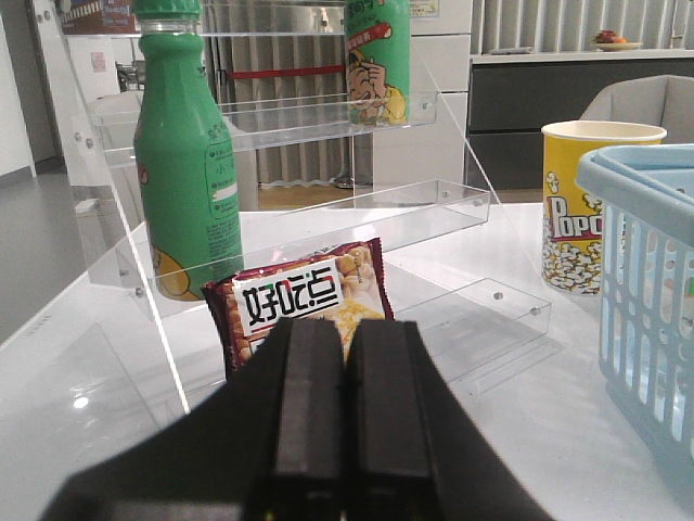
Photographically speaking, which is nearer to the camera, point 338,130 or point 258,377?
point 258,377

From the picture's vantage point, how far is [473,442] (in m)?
0.077

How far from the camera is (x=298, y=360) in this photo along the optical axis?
0.319ft

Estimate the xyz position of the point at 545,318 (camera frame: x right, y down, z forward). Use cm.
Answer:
(20.2, 8.4, 54.6)

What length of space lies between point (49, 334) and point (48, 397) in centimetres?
11.8

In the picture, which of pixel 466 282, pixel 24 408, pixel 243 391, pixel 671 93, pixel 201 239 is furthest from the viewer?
pixel 671 93

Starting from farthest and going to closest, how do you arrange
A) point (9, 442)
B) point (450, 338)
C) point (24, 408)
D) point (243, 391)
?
point (450, 338)
point (24, 408)
point (9, 442)
point (243, 391)

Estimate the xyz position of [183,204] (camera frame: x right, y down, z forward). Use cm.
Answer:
(-11.0, -2.1, 35.8)

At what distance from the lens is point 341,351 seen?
104mm

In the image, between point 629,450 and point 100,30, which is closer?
point 629,450

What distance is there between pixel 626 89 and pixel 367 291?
151.5 centimetres

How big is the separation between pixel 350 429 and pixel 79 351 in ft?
1.675

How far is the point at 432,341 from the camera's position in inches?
20.24

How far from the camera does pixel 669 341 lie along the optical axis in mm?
331

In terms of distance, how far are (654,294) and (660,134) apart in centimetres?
26.5

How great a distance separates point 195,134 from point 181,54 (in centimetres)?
4.9

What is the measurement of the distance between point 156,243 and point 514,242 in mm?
533

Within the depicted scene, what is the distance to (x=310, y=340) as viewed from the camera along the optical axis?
106 mm

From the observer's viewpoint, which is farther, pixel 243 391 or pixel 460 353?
pixel 460 353

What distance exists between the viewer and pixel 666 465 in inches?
13.86

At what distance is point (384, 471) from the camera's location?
70mm

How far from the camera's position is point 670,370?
1.097 ft

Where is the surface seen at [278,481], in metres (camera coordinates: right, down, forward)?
(-0.009, 0.033, 0.071)
